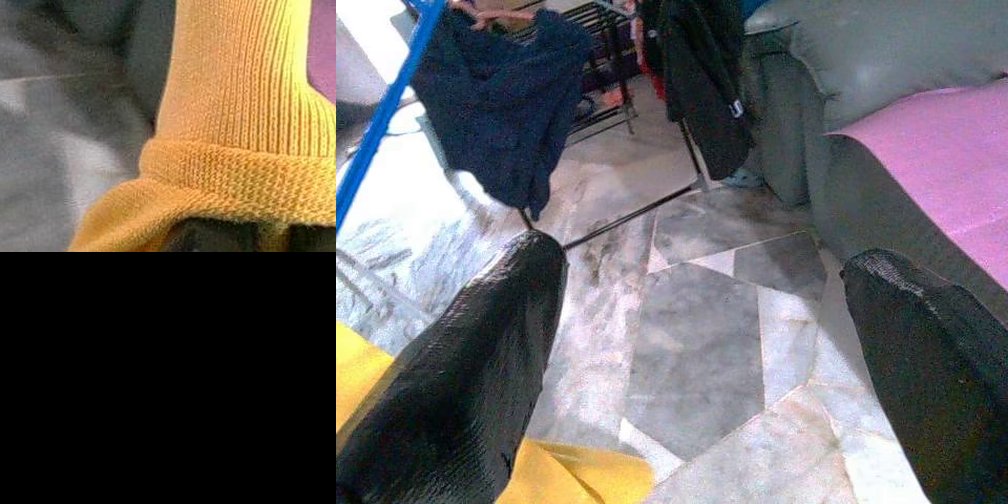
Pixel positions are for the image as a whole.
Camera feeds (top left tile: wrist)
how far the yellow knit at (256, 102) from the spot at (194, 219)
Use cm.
Around 2.3 centimeters, point to point.
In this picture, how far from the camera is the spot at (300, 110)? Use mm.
Around 80 millimeters.
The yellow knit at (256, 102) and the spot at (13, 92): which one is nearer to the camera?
I'd say the yellow knit at (256, 102).
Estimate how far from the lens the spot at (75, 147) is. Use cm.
103.5 centimeters from the camera.
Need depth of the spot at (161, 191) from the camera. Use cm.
8.9 centimeters.
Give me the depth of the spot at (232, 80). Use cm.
It's about 9.0 centimeters away.
